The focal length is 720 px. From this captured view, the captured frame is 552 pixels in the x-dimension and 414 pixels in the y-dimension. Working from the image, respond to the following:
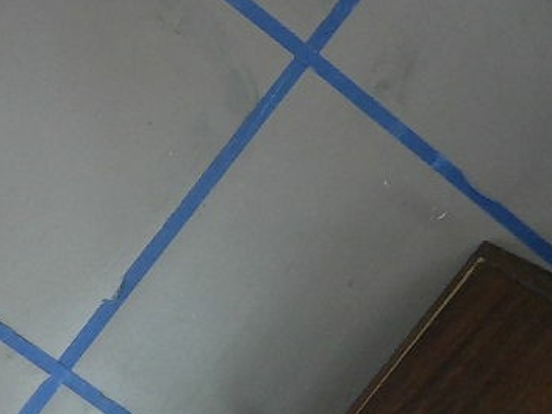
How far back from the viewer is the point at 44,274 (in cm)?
43.2

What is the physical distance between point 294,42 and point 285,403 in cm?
22.3

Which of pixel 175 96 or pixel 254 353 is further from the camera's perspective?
pixel 254 353

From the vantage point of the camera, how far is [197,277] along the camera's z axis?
0.441 m

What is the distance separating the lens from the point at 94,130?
421 mm

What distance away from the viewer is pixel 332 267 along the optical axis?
1.471ft

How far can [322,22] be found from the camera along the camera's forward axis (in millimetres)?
424

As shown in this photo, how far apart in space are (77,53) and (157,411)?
22.4 centimetres

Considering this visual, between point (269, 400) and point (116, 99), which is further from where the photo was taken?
point (269, 400)

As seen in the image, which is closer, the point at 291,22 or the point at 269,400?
the point at 291,22

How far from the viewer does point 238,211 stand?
1.434ft

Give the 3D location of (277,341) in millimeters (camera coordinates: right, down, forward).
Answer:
(1, 83, 452)

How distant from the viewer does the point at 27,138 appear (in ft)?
1.373

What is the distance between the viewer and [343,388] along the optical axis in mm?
461

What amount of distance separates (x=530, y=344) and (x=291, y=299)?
15.3cm

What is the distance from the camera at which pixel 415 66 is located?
0.433m

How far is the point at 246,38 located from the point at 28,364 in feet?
0.780

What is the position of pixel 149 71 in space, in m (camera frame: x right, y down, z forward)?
(-0.074, -0.080, 0.419)

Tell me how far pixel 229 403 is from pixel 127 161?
16.4 centimetres

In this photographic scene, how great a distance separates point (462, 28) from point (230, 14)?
13.8 cm

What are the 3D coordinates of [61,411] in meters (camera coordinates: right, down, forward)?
(-0.132, 0.126, 0.447)
